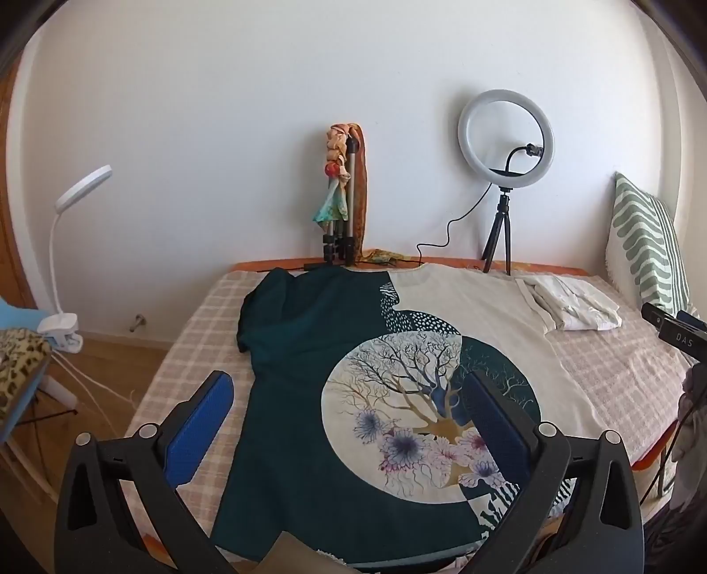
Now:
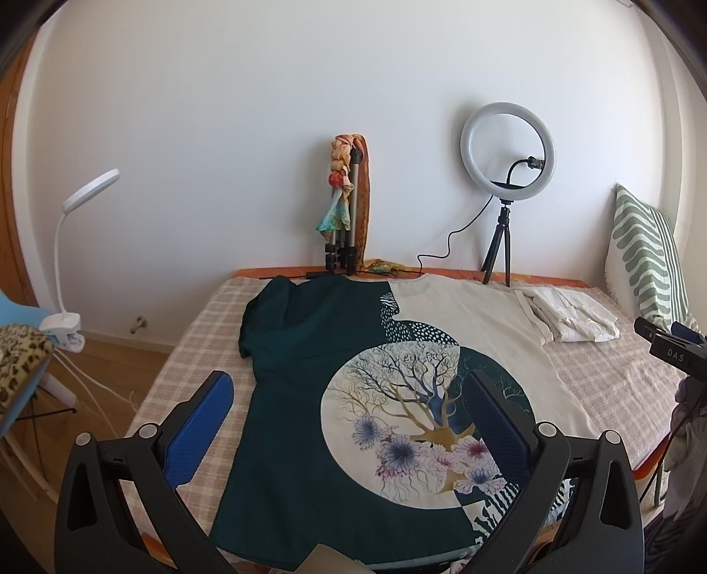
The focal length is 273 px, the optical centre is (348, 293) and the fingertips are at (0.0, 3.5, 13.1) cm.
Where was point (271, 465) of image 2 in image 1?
[272, 462]
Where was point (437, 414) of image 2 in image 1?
[440, 405]
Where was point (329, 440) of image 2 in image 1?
[330, 435]
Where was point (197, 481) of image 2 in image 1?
[197, 480]
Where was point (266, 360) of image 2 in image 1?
[265, 354]
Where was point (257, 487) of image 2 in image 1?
[258, 485]
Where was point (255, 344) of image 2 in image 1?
[253, 338]
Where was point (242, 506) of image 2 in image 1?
[242, 505]
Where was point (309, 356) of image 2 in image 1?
[309, 349]
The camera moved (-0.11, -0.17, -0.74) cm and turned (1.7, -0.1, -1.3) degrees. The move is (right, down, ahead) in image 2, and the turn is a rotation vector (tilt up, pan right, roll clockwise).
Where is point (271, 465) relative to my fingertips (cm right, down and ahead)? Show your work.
Match in image 1: (272, 462)
Lens distortion: too large to triangulate
Estimated depth ≈ 21.7 cm
Right of the camera ≈ -7.4 cm
Down from the camera ≈ 16.6 cm
Offset = (right, down, depth) − fingertips = (-7.4, 16.6, 21.7) − (0.0, 3.5, 13.1) = (-7.4, 13.1, 8.6) cm
Between the fingers? no
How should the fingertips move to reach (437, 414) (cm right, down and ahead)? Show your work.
Match in image 1: (440, 405)
Lens distortion: too large to triangulate
Estimated depth ≈ 27.6 cm
Right of the camera ≈ 10.0 cm
Down from the camera ≈ 13.7 cm
Offset = (right, down, depth) − fingertips = (10.0, 13.7, 27.6) − (0.0, 3.5, 13.1) = (10.0, 10.2, 14.5) cm
Between the fingers? no
